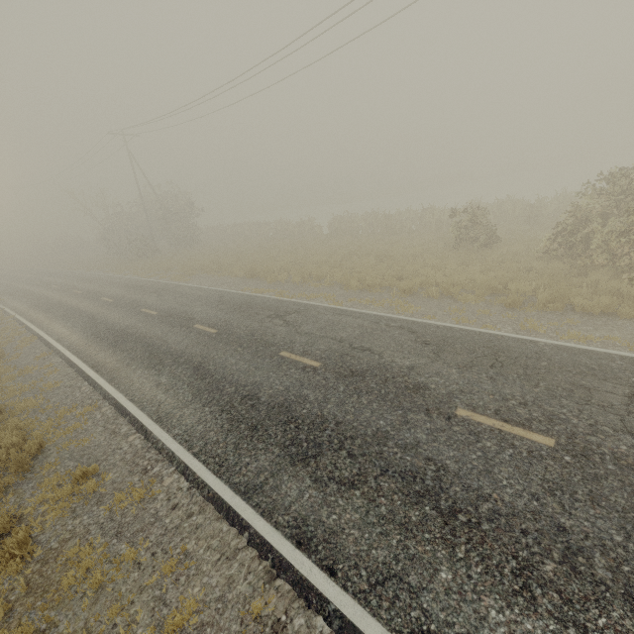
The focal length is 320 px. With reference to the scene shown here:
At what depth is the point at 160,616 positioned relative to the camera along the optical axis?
402 centimetres

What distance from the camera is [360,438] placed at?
581 cm

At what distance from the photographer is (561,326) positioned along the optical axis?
8609 mm

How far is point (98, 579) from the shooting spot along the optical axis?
4.47 m

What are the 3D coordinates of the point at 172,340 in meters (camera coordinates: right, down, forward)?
(-5.23, 0.84, 11.50)

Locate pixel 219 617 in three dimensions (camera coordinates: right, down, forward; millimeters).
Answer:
(-1203, 3707, 3908)

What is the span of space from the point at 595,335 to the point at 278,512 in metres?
8.62

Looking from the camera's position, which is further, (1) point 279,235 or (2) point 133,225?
(2) point 133,225

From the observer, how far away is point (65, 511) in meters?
5.69

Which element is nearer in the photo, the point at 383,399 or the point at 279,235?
the point at 383,399

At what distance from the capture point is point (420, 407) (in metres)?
6.25

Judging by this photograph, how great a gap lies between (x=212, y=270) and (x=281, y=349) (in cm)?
1463

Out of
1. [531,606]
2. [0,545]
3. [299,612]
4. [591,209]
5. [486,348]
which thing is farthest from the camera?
[591,209]

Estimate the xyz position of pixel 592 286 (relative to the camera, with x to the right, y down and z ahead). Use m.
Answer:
(8.95, -0.98, 10.29)

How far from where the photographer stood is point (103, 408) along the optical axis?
858 cm

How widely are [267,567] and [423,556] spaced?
6.78 feet

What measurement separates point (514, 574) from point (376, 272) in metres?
12.6

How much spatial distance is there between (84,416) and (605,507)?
10.8 metres

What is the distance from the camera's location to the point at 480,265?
13383 mm

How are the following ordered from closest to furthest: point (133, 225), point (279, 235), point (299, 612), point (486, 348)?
point (299, 612)
point (486, 348)
point (279, 235)
point (133, 225)

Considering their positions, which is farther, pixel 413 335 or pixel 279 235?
pixel 279 235
